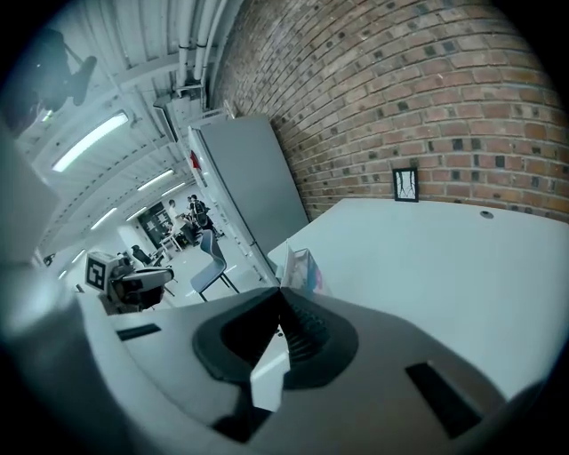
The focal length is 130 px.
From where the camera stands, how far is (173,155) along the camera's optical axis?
3.10m

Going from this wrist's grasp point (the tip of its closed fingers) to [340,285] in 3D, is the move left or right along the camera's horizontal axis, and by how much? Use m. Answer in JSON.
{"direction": "right", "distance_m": 0.156}

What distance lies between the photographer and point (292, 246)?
57.2 cm

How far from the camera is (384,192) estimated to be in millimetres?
593

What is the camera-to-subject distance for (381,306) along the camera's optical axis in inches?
8.75

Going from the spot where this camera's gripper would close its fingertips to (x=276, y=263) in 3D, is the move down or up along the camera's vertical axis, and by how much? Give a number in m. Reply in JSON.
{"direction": "down", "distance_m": 0.105}

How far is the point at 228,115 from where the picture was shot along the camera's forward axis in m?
1.19

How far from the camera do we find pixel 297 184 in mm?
1134

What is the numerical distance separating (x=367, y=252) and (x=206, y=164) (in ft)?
2.95

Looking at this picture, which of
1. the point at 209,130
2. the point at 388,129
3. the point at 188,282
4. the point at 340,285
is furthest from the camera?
the point at 188,282

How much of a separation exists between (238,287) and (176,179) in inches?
165.50

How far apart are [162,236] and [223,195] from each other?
15.132 feet

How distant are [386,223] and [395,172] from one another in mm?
265

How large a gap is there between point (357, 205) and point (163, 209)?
5.14 meters

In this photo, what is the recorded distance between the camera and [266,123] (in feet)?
2.81

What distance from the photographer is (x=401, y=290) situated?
22.7cm

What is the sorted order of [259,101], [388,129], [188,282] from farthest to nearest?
1. [188,282]
2. [259,101]
3. [388,129]

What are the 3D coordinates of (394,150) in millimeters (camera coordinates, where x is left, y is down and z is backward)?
(-491, -322, -452)

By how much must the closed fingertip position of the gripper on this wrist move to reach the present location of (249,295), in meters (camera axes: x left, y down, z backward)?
(0.017, -0.001, 0.017)

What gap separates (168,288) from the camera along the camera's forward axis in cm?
212.1

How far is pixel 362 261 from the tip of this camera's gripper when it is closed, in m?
0.35

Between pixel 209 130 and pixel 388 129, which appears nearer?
pixel 388 129

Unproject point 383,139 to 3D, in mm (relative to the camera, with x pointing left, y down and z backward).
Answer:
(-451, -374, -464)

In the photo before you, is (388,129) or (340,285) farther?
(388,129)

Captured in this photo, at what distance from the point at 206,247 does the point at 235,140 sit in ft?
3.44

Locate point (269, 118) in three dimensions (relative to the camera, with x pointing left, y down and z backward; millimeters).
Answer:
(108, -852, -933)
